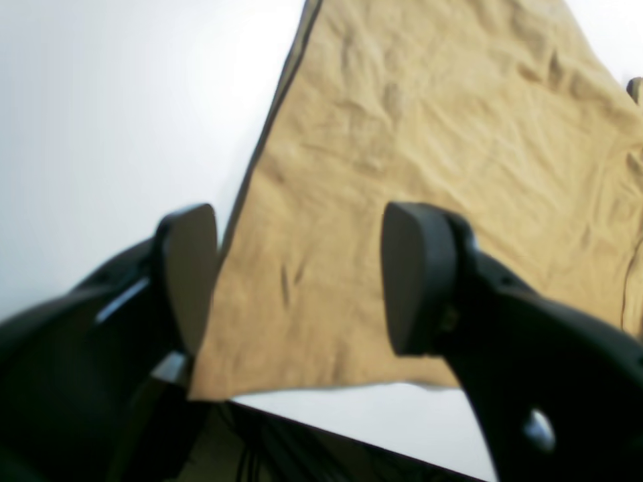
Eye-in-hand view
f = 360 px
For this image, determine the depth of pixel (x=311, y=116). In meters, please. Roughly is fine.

The depth is 0.23 meters.

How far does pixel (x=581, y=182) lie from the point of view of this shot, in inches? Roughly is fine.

It's 16 inches away.

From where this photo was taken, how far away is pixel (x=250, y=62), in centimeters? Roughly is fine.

Maybe 20 centimeters.

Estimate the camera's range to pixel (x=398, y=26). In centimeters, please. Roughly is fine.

Maybe 26 centimeters.

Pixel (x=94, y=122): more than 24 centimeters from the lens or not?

No.

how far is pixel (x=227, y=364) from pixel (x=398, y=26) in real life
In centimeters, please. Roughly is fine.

Close to 25 centimeters.

